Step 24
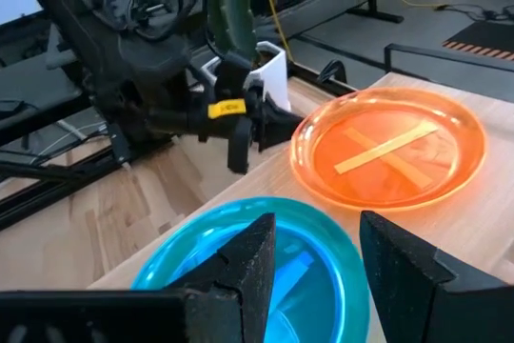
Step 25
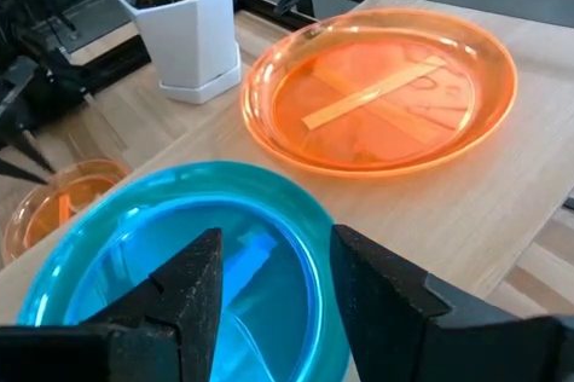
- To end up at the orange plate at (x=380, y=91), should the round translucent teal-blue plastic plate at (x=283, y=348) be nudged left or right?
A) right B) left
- A
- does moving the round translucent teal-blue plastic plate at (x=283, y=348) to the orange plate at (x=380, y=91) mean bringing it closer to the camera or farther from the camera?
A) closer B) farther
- B
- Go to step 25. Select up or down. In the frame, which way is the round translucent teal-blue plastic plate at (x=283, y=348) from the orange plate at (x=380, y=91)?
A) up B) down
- B
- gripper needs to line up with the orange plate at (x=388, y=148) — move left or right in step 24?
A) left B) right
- B
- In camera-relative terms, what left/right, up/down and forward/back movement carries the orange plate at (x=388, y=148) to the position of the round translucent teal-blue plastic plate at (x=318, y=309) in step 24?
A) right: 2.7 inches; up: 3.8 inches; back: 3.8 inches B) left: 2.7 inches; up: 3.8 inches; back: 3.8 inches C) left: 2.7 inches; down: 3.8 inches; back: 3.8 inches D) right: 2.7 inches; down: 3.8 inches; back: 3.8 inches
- C
